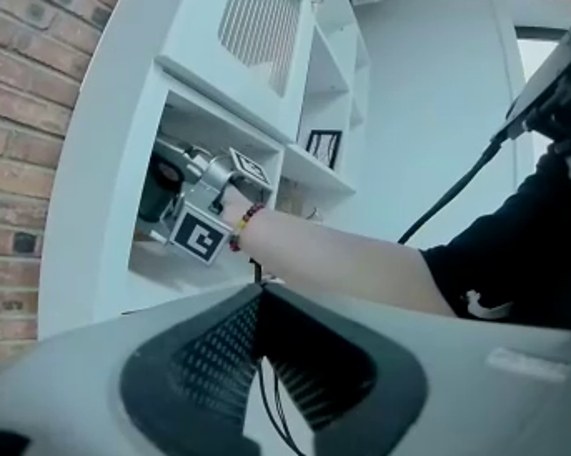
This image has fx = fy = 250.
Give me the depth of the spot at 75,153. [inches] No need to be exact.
11 in

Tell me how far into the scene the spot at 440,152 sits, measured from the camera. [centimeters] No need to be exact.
113 cm

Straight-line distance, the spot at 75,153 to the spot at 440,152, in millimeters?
1396 mm

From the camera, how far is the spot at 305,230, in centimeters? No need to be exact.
27 cm

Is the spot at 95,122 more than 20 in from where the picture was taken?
Nope

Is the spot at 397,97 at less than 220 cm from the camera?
Yep

